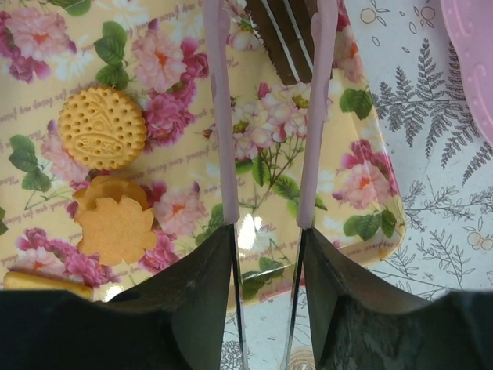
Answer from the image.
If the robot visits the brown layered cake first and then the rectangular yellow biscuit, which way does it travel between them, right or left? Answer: left
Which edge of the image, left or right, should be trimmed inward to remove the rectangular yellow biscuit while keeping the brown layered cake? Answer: left
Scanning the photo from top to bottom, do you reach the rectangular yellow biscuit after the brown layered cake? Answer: yes
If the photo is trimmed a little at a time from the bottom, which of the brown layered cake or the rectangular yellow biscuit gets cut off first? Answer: the rectangular yellow biscuit
